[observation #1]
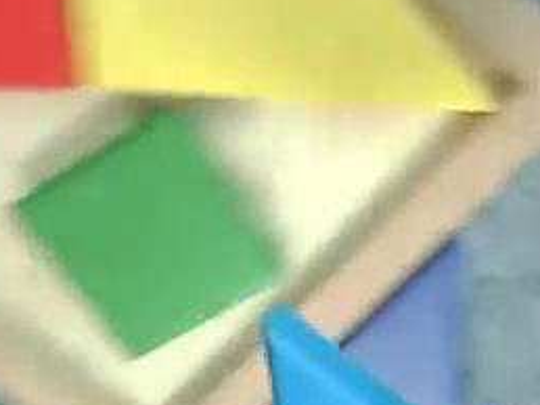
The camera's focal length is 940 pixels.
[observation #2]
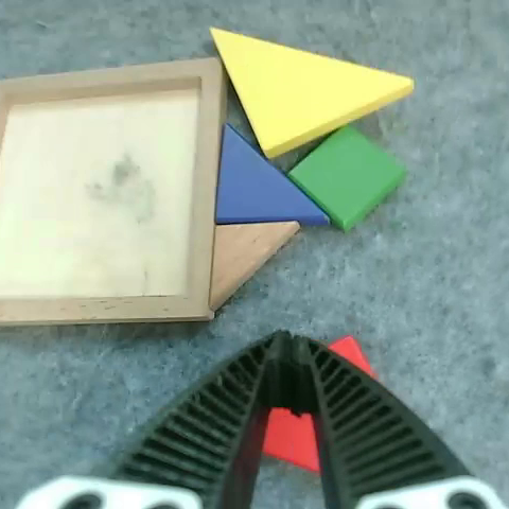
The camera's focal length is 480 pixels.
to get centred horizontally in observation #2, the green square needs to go left.
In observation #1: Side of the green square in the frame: left.
